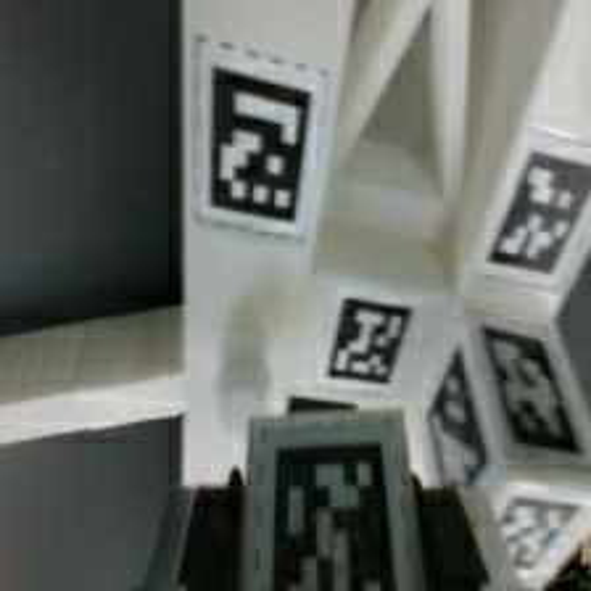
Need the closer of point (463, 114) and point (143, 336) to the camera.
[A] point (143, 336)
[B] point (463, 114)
B
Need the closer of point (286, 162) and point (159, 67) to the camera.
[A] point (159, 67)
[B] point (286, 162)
B
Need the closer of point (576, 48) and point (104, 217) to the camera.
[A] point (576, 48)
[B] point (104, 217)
A
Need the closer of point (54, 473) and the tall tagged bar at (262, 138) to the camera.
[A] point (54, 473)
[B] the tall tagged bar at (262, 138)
B
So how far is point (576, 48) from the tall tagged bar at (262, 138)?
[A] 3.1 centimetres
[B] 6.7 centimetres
B
